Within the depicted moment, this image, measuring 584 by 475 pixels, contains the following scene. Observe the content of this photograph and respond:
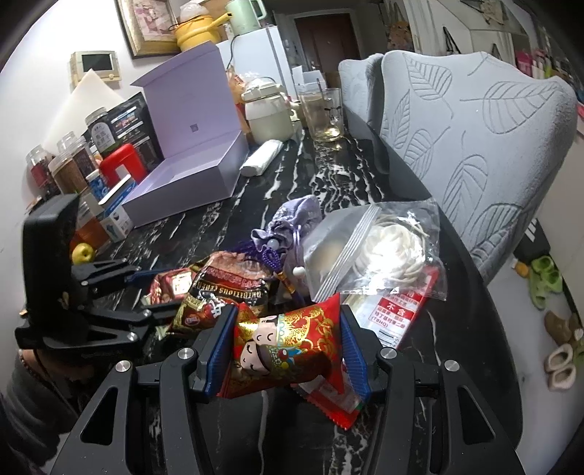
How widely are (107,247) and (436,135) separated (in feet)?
2.088

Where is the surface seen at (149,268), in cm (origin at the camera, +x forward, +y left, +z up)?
(26.4, 18.7, -2.5)

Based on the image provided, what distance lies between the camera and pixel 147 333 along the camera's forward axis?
0.137m

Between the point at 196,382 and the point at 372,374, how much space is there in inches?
2.34

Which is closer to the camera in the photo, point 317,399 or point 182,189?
point 317,399

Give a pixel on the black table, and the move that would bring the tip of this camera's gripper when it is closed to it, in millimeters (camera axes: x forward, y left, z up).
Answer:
(329, 175), offset (184, -60, 144)

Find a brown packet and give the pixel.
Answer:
[226,292]

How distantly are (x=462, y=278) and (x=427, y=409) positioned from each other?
0.111m

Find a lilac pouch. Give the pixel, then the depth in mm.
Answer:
[292, 223], 140 mm

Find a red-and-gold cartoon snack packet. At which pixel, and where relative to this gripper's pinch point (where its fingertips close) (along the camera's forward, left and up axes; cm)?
(288, 347), offset (-3.6, 0.0, -0.7)

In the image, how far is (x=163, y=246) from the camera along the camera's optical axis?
29.1cm

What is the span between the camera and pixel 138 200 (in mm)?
328

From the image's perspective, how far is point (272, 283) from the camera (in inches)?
6.34

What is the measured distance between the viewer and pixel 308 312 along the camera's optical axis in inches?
4.04

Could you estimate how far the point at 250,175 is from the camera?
0.373 m

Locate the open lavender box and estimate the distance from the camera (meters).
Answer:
(189, 175), 0.307 meters

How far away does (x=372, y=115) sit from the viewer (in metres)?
0.513

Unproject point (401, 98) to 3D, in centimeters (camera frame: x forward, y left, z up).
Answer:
(33.3, -22.9, 30.1)

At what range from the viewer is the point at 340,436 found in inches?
3.82

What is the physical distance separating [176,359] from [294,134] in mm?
554

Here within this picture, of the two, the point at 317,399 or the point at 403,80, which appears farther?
the point at 403,80

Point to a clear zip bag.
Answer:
(372,248)

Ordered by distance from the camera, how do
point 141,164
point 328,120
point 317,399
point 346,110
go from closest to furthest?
1. point 317,399
2. point 328,120
3. point 141,164
4. point 346,110
